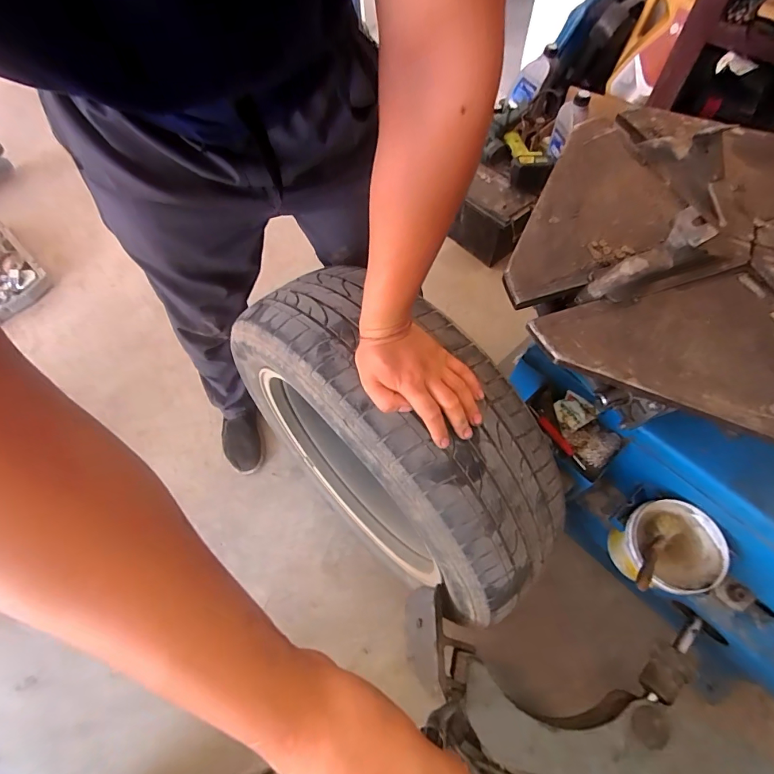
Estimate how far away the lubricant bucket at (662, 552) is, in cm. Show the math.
Endpoints: (607, 547), (728, 547)
Actual span ≈ 18.4 cm
Span in the image = 728 − 607 = 121 px
Focal length ≈ 410 px
Depth = focal length × actual span / span in the image = 410 × 18.4 / 121 = 62.3 cm
